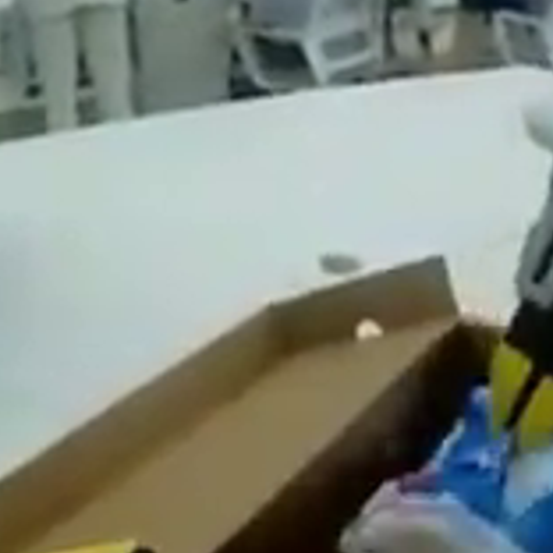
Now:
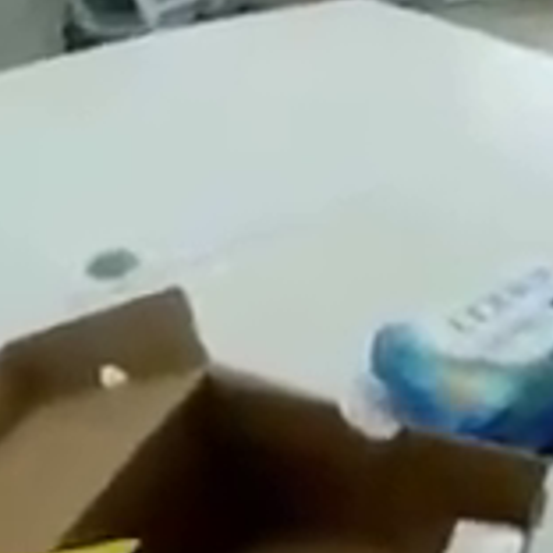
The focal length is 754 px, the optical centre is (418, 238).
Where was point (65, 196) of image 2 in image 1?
[286, 211]
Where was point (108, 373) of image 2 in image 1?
[364, 327]
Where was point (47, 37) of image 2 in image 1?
[214, 86]
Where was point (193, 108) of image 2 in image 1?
[391, 150]
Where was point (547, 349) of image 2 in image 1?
out of view
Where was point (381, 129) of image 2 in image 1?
out of view
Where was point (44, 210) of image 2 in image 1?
[268, 220]
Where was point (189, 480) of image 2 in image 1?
[432, 403]
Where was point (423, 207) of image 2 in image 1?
out of view
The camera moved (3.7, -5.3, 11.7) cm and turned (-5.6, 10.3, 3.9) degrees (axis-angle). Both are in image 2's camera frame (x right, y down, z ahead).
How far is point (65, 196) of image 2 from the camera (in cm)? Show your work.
Same point in image 1: (286, 211)
Lens distortion: too large to triangulate
Depth: about 62.7 cm
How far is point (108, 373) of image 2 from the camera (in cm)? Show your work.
Same point in image 1: (364, 327)
Lens distortion: too large to triangulate
Depth: about 35.6 cm
